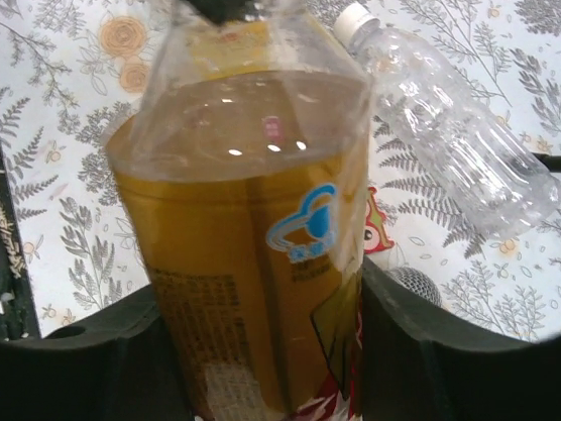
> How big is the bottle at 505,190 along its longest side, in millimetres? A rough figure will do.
209 millimetres
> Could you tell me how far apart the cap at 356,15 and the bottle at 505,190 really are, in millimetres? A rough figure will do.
171 millimetres
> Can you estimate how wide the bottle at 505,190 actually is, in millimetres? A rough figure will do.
60 millimetres
